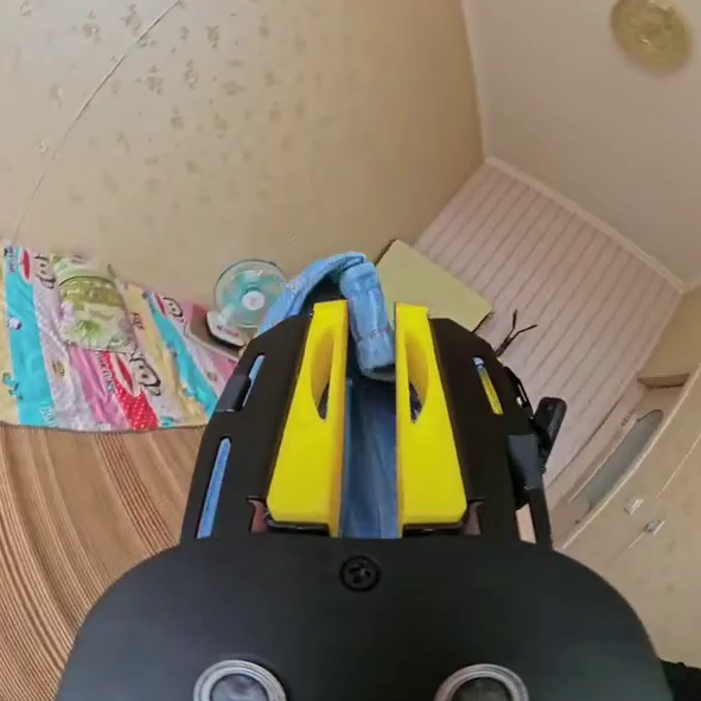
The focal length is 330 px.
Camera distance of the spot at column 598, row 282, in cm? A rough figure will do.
Looks like 234 cm.
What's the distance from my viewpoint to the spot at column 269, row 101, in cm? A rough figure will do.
The camera is 125 cm from the spot at column 269, row 101.
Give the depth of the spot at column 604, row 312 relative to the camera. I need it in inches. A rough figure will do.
91 in or so.
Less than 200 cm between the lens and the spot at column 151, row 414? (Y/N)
Y
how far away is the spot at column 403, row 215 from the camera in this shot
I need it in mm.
2588 mm or so.
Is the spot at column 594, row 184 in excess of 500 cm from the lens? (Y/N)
N
